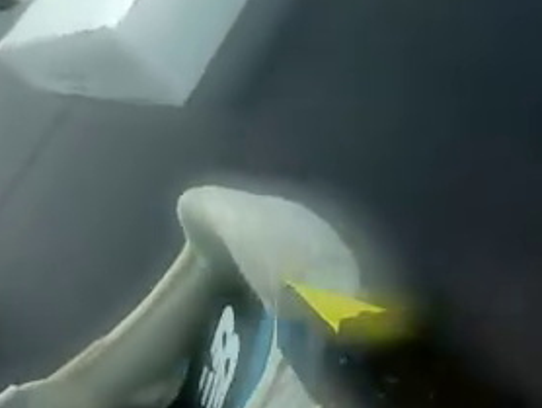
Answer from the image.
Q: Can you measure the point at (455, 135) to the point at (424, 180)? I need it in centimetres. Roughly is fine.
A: 3 cm
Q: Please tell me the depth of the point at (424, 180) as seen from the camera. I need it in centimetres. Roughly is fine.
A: 22 cm
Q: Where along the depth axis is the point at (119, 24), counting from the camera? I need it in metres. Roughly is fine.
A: 0.28 m
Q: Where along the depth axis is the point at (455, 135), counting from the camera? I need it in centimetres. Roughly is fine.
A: 22 cm
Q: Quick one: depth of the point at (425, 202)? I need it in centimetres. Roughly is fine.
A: 22 cm
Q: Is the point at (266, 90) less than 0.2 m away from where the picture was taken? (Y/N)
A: N
